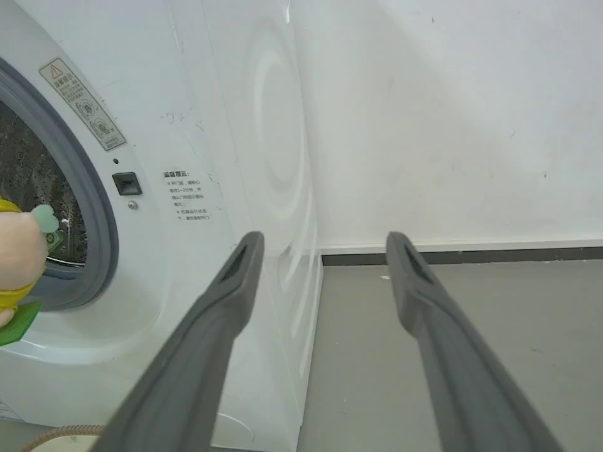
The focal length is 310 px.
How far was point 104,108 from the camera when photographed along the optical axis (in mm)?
263

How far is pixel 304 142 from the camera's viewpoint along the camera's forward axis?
69.0 centimetres

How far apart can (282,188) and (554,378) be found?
610 mm

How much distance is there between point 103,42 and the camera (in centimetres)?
21.9

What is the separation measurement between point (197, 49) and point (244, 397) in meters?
0.404

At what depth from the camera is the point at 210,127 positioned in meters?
0.251

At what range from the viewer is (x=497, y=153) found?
0.689 meters

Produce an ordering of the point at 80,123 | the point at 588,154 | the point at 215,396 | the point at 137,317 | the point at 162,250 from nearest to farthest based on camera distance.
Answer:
1. the point at 215,396
2. the point at 80,123
3. the point at 162,250
4. the point at 137,317
5. the point at 588,154

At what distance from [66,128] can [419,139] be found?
0.653m

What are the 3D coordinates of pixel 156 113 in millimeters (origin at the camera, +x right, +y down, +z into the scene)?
(-110, -86, 238)

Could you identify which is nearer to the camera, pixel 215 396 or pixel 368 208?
pixel 215 396

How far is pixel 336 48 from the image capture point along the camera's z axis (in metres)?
0.641

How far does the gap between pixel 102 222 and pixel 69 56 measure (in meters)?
0.159

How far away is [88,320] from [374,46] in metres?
0.694

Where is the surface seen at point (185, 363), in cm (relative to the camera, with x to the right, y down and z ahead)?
(-2.4, 2.9, 6.6)

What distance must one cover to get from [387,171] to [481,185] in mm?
232

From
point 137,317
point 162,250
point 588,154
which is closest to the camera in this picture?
point 162,250

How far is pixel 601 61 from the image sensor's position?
568 millimetres

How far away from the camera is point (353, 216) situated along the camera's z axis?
0.827m

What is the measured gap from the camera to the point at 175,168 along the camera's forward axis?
0.850 ft

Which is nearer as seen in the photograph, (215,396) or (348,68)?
(215,396)

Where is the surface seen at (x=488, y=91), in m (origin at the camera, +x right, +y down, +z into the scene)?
(0.400, -0.288, 0.632)

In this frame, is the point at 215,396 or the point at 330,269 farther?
the point at 330,269
